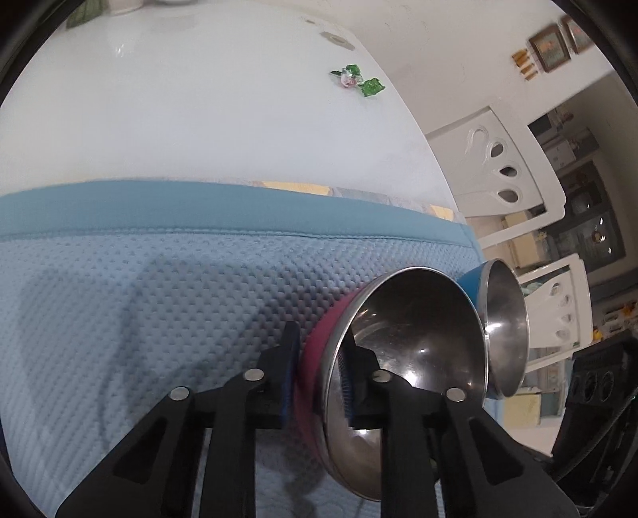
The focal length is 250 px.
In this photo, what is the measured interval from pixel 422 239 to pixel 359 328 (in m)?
0.114

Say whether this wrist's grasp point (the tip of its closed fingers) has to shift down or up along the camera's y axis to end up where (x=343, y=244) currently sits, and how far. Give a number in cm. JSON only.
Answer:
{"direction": "up", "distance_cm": 5.0}

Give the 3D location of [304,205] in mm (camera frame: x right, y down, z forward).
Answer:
(-8, -41, 158)

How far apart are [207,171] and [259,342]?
11.3cm

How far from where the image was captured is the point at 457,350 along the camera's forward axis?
130 millimetres

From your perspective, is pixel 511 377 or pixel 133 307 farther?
pixel 511 377

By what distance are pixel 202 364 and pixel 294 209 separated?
0.351 feet

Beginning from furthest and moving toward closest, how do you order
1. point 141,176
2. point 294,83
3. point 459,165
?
1. point 459,165
2. point 294,83
3. point 141,176

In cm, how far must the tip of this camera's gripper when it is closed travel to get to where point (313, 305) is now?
1.7

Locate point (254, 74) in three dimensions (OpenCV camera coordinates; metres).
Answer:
(-0.065, -0.204, 0.194)

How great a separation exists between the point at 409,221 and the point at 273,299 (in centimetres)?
14.1

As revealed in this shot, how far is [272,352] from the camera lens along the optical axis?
9.5 centimetres

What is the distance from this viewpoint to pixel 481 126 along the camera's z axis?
0.427 m

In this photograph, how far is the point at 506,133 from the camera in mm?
377

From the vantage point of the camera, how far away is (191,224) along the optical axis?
12.1 cm

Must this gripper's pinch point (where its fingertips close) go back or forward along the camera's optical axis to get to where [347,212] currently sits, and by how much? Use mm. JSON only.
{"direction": "forward", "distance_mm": 44}

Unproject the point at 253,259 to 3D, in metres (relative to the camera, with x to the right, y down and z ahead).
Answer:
(-0.035, -0.004, 0.133)

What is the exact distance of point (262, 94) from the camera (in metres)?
0.188

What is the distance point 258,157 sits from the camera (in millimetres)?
165

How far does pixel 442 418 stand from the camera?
61mm

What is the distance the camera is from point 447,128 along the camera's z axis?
1.656ft

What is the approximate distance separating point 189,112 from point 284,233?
0.435 feet

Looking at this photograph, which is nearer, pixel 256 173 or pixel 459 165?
pixel 256 173

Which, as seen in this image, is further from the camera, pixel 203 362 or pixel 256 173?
pixel 256 173

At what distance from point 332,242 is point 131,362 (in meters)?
0.139

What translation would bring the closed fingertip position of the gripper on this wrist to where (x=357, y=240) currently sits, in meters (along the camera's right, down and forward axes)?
(0.029, -0.054, 0.040)

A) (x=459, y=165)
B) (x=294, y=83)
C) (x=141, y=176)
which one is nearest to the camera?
(x=141, y=176)
